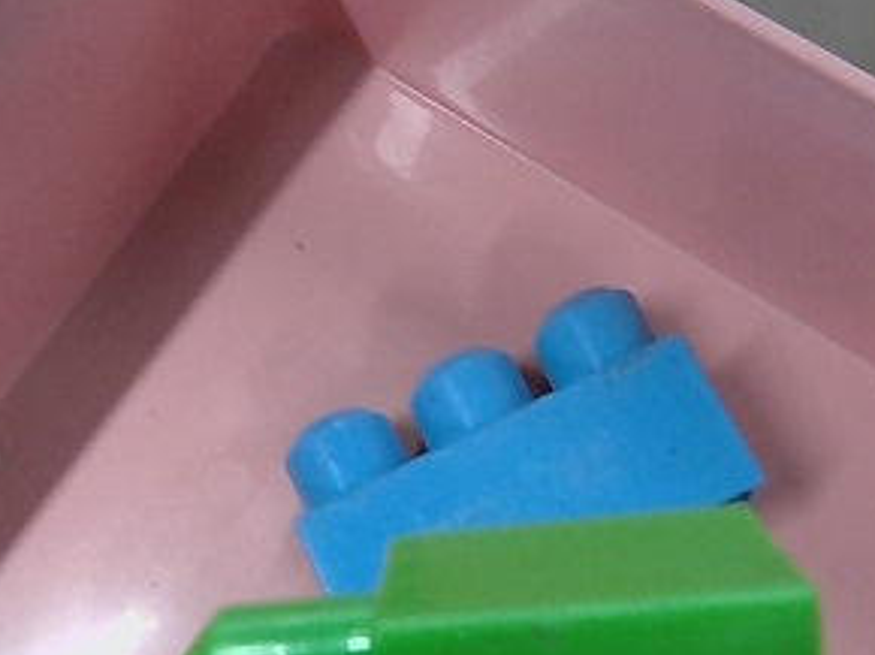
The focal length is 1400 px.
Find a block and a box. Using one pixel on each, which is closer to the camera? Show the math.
Block: at (632, 433), depth ~ 30.4 cm
Box: at (288, 104), depth ~ 37.2 cm
Comparison: 30.4 < 37.2
Answer: block
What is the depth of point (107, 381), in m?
0.359
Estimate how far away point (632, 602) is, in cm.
12.6
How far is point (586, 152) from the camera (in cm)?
33.5
